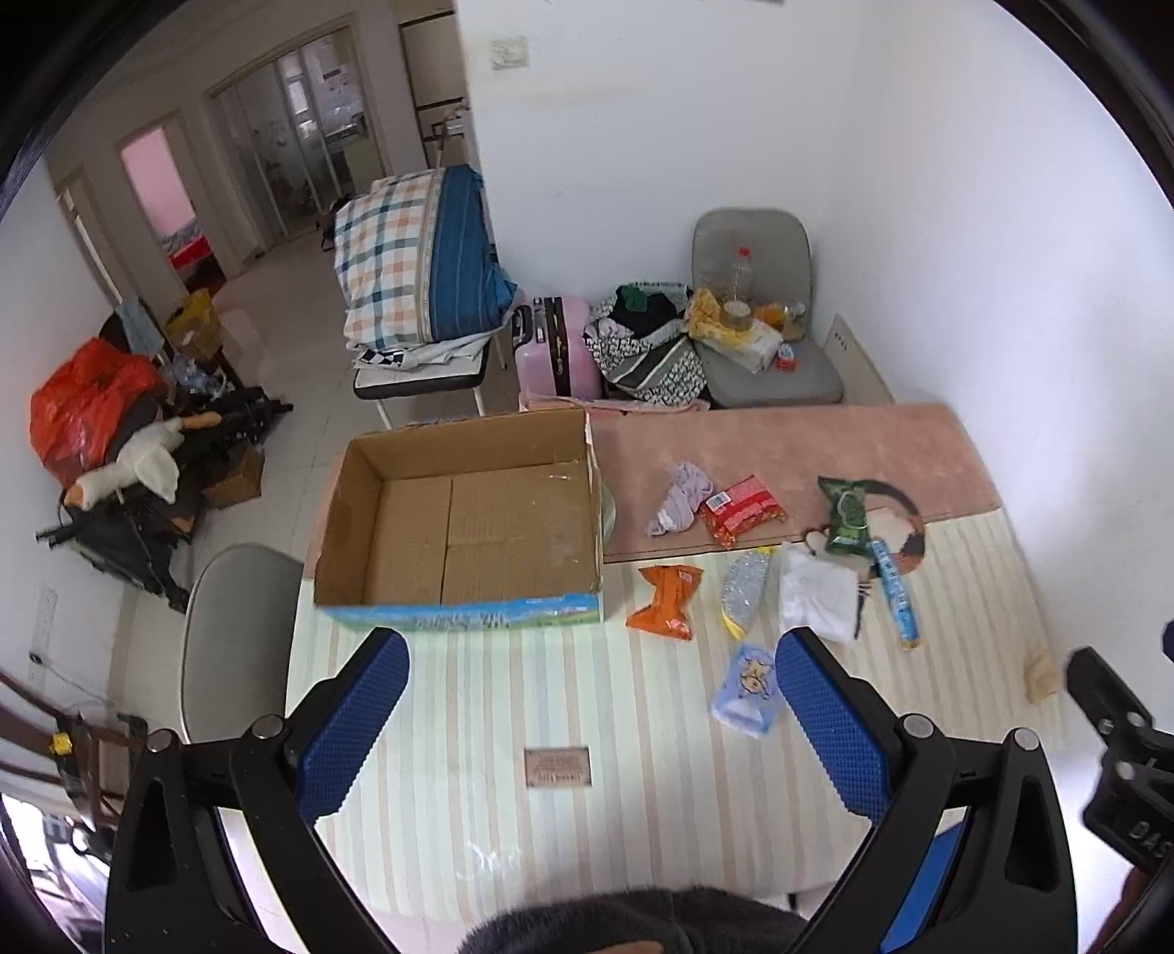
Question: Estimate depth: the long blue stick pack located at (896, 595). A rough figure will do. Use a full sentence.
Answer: The long blue stick pack located at (896, 595) lies at roughly 0.51 m from the camera.

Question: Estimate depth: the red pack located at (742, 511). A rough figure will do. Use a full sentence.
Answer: The red pack located at (742, 511) lies at roughly 0.57 m from the camera.

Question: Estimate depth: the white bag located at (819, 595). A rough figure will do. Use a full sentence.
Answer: The white bag located at (819, 595) lies at roughly 0.48 m from the camera.

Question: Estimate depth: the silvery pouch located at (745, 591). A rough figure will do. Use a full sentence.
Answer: The silvery pouch located at (745, 591) lies at roughly 0.51 m from the camera.

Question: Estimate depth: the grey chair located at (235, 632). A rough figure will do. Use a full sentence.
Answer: The grey chair located at (235, 632) lies at roughly 0.47 m from the camera.

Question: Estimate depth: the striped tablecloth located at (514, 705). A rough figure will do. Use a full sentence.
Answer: The striped tablecloth located at (514, 705) lies at roughly 0.49 m from the camera.

